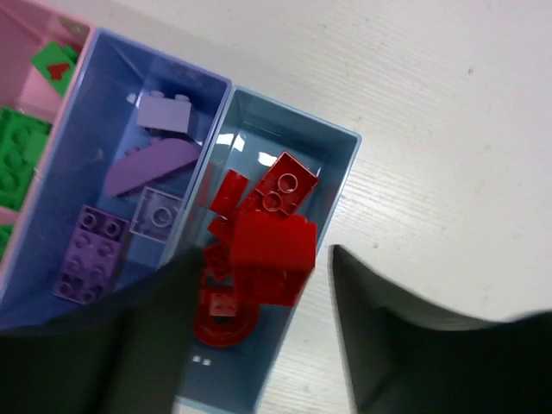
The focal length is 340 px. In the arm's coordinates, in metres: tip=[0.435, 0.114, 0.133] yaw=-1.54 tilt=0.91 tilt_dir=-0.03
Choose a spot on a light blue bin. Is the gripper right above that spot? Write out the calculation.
Light blue bin: at (260, 127)
Going straight down, the gripper lands at: (260, 240)
Offset right in the picture ≈ -0.001 m
Offset up in the picture ≈ 0.080 m
Picture right, in the arm's axes = (cos(yaw), sin(yaw)) = (cos(-1.54), sin(-1.54)) = (0.031, -1.000)
Picture up, in the arm's axes = (-sin(yaw), cos(yaw)) = (1.000, 0.031)
Move = offset right × picture right + offset up × picture up = -0.001 × (0.031, -1.000) + 0.080 × (1.000, 0.031) = (0.080, 0.003) m
Target = tip + move = (0.435, 0.114) + (0.080, 0.003) = (0.515, 0.117) m
Length of the move = √(0.080² + 0.003²) = 0.080 m
Lined up (within 0.02 m)? 0.080 ≥ 0.02, so no
